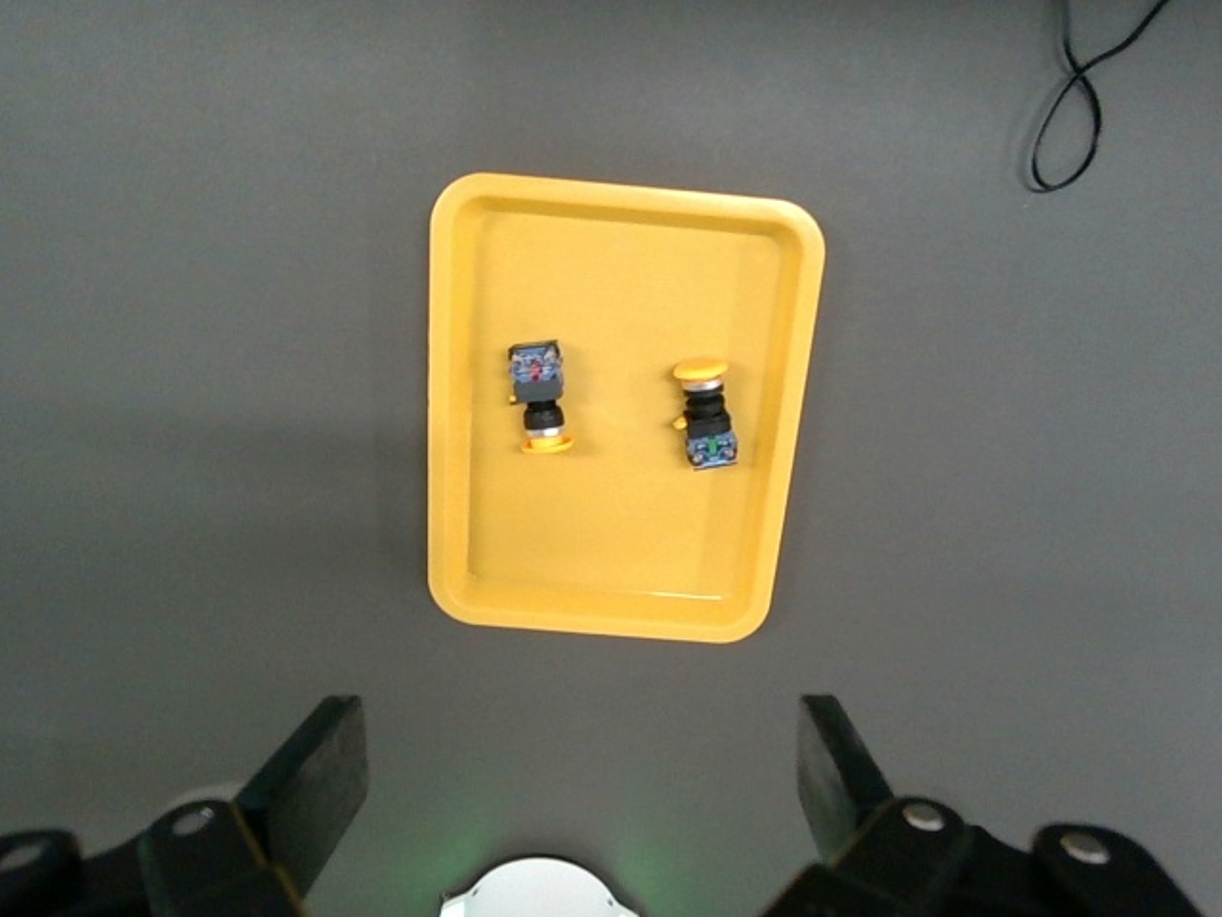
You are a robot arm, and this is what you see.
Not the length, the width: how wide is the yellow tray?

26.1 centimetres

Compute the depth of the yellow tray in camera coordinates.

58.7 centimetres

